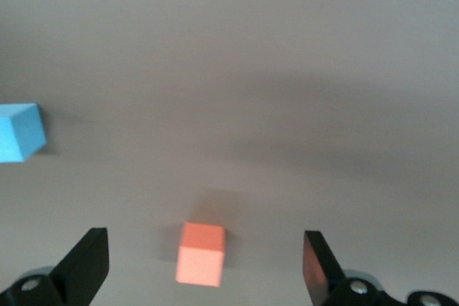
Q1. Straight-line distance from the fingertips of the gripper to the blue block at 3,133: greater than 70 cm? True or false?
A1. false

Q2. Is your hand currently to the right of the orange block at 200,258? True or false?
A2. true

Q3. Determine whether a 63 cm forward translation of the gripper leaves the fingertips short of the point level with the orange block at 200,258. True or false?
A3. false

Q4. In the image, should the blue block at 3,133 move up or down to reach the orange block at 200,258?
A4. down

